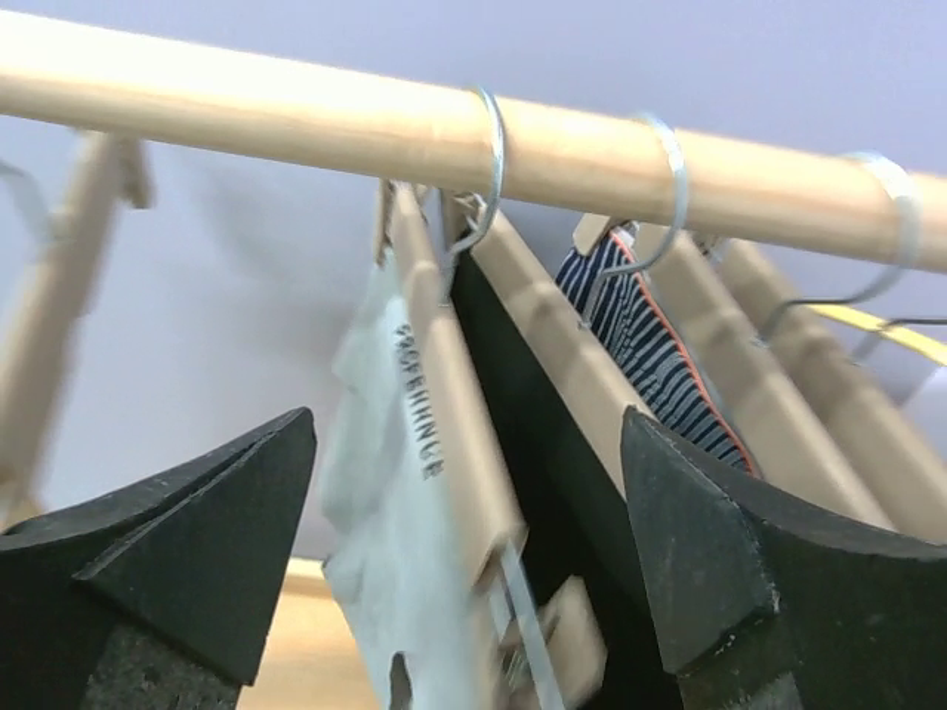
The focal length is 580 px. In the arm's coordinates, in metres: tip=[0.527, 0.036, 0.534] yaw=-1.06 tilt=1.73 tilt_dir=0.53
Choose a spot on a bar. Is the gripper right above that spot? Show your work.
Bar: at (67, 73)
Where the gripper would land: (447, 521)
Gap right in the image ~ -0.114 m
Gap up in the image ~ 0.063 m
Image right, in the arm's axes = (cos(yaw), sin(yaw)) = (cos(-1.06), sin(-1.06)) = (0.489, -0.872)
Image up, in the arm's axes = (-sin(yaw), cos(yaw)) = (0.872, 0.489)
Move = gap right * image right + gap up * image up = -0.114 * (0.489, -0.872) + 0.063 * (0.872, 0.489) = (-0.001, 0.130) m
Target = tip + move = (0.527, 0.036) + (-0.001, 0.130) = (0.526, 0.166) m
Distance to move = sqrt((-0.001)**2 + 0.130**2) = 0.130 m
Lined up (within 0.02 m)? 0.130 >= 0.02, so no
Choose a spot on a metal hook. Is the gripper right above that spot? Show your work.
Metal hook: at (895, 181)
Where the gripper would land: (447, 521)
Gap right in the image ~ 0.123 m
Gap up in the image ~ 0.066 m
Image right, in the arm's axes = (cos(yaw), sin(yaw)) = (cos(-1.06), sin(-1.06)) = (0.489, -0.872)
Image up, in the arm's axes = (-sin(yaw), cos(yaw)) = (0.872, 0.489)
Move = gap right * image right + gap up * image up = 0.123 * (0.489, -0.872) + 0.066 * (0.872, 0.489) = (0.118, -0.075) m
Target = tip + move = (0.527, 0.036) + (0.118, -0.075) = (0.645, -0.039) m
Distance to move = sqrt(0.118**2 + (-0.075)**2) = 0.140 m
Lined up (within 0.02 m)? 0.140 >= 0.02, so no
